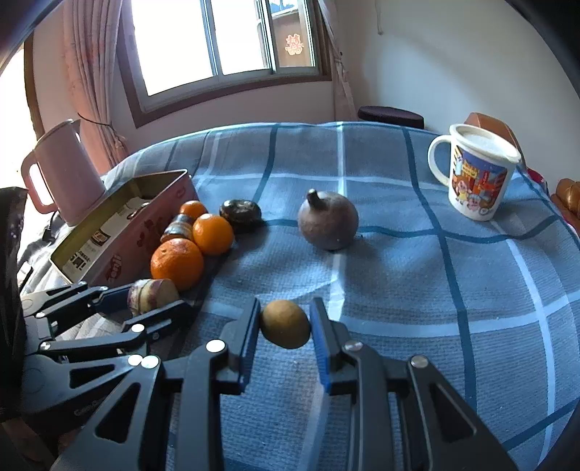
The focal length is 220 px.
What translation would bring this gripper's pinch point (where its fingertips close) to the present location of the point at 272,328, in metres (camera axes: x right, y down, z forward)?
(-0.007, 0.004, -0.024)

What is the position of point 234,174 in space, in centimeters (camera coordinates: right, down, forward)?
(-7.5, -11.1, 31.7)

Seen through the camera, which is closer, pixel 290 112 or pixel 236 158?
pixel 236 158

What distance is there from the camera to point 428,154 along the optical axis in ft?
0.75

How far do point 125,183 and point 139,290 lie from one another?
10.43 inches

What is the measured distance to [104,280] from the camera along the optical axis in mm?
155

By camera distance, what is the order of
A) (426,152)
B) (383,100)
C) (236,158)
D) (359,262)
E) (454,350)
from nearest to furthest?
(454,350) < (359,262) < (426,152) < (236,158) < (383,100)

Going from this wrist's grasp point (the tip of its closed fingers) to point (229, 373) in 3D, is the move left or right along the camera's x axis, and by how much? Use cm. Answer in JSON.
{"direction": "left", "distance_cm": 2.0}

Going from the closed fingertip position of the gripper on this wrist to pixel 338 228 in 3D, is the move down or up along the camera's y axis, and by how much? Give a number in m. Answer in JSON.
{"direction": "up", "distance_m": 0.051}

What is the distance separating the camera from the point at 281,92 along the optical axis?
4.721ft

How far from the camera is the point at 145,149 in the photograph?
0.41 meters

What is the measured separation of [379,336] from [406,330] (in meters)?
0.02

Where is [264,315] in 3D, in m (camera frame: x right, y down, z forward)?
(-0.010, 0.035, 0.111)

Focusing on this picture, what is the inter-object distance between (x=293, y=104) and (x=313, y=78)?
1.312 ft

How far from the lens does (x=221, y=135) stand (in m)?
0.34

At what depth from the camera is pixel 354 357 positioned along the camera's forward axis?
0.07 meters

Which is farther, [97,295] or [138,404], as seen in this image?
[97,295]

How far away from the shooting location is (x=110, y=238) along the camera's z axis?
252 mm

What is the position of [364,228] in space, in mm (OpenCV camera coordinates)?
(77, -19, 201)

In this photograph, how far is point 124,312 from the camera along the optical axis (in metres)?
0.16

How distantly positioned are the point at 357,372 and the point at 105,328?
0.21 m

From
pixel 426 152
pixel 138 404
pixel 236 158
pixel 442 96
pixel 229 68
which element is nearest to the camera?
pixel 138 404

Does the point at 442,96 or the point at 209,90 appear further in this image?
the point at 442,96

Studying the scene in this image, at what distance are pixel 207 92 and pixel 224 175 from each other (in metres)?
1.18

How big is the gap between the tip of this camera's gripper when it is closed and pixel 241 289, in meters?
0.05

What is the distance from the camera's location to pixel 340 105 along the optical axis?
191.1 cm

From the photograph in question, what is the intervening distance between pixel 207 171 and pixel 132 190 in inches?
5.44
